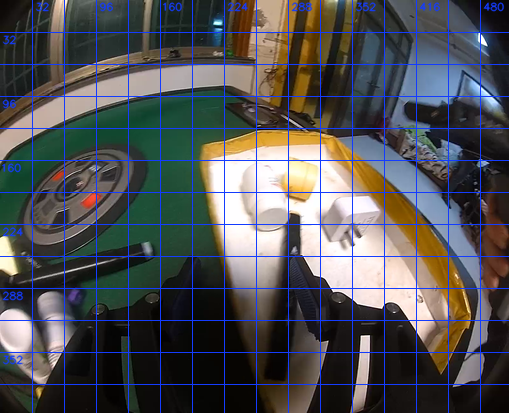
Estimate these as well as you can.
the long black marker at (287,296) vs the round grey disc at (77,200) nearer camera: the long black marker
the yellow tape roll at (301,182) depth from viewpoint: 18 cm
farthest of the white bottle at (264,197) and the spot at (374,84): the spot at (374,84)
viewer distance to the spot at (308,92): 121 cm
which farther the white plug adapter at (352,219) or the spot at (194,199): the spot at (194,199)
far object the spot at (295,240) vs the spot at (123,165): the spot at (123,165)
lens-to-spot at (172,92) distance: 55 cm
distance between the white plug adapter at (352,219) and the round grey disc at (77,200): 30 cm
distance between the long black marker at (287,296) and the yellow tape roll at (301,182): 11 cm
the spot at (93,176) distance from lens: 21 cm
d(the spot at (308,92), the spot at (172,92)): 108 cm
